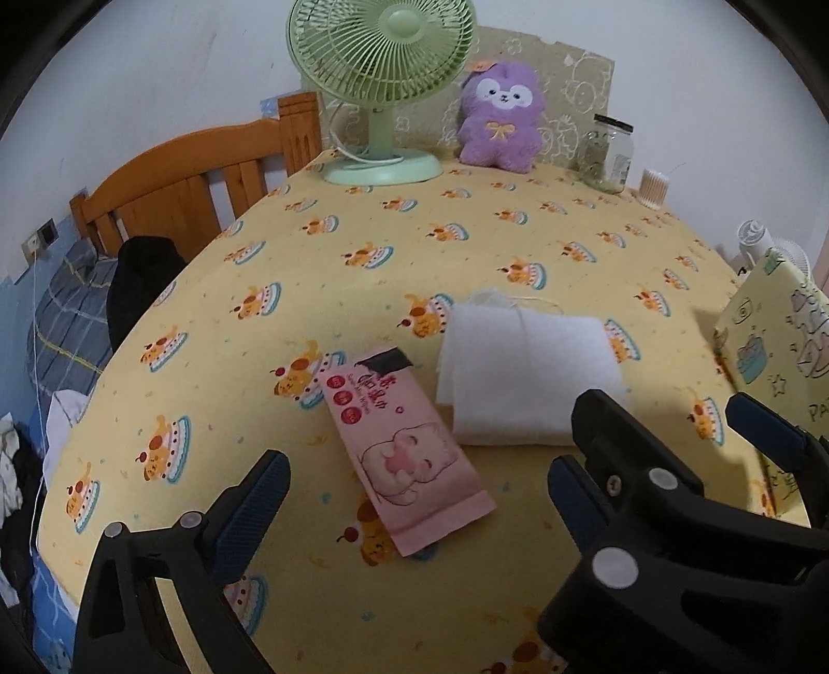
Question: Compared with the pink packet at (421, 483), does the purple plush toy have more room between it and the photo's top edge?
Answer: No.

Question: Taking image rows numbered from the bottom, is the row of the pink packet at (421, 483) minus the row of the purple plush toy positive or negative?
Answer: Negative.

